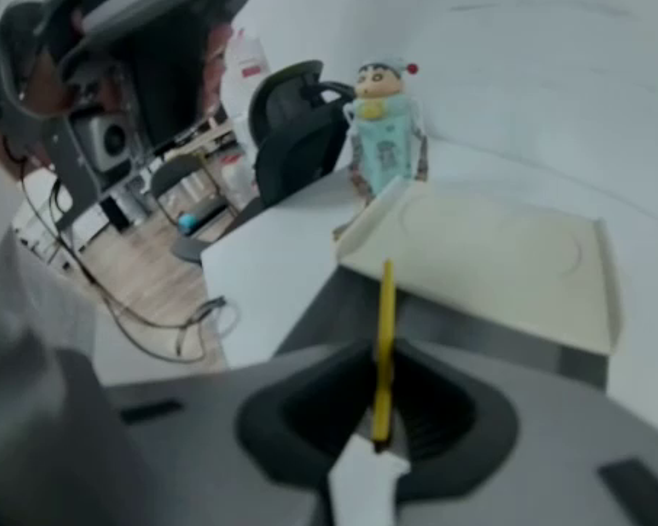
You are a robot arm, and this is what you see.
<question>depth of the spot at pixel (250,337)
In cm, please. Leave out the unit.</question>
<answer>26.6</answer>
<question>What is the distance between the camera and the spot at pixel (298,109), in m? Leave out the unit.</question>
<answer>0.451</answer>
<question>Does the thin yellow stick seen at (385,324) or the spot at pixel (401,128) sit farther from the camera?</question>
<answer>spot at pixel (401,128)</answer>
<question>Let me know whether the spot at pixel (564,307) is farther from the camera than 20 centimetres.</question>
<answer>no</answer>
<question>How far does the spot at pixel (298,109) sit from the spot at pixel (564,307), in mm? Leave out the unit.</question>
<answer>586</answer>
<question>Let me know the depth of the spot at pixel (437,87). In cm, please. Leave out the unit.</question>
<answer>35.5</answer>
